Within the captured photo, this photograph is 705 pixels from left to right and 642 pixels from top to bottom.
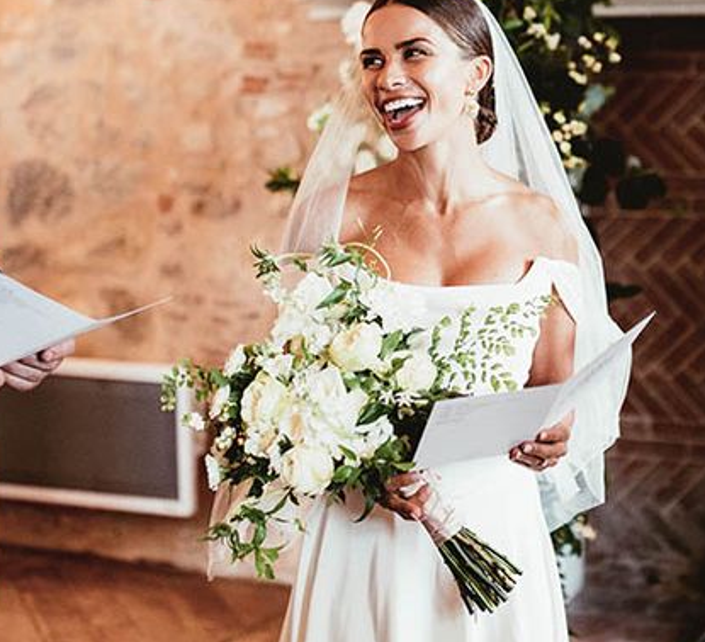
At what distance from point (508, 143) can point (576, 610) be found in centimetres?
259

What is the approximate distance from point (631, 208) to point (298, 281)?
139 cm

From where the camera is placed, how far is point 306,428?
97.2 inches

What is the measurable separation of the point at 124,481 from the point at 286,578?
65 centimetres

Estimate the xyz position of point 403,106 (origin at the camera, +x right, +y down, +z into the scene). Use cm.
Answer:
(9, -37, 284)

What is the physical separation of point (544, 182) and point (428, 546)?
2.51 feet

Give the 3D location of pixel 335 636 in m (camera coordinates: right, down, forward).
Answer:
(-0.03, 0.51, 2.74)

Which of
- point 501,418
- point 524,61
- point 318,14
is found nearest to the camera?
point 501,418

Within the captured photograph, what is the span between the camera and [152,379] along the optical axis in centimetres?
555

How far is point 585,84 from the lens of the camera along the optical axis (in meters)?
3.97

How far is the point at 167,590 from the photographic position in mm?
5533

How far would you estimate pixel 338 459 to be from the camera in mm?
2490

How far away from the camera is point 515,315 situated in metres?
2.67

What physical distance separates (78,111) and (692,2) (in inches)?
85.2

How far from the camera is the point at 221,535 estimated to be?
2.67 meters

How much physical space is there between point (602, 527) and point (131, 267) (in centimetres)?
181

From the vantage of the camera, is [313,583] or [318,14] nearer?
[313,583]

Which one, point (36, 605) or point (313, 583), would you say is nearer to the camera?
point (313, 583)

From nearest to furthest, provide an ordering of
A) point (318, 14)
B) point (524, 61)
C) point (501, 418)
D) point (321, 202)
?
1. point (501, 418)
2. point (321, 202)
3. point (524, 61)
4. point (318, 14)

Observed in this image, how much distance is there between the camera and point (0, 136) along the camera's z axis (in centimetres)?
581

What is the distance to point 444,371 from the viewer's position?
2.55 m

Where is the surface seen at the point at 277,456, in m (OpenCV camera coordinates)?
(-0.11, 0.20, 2.51)
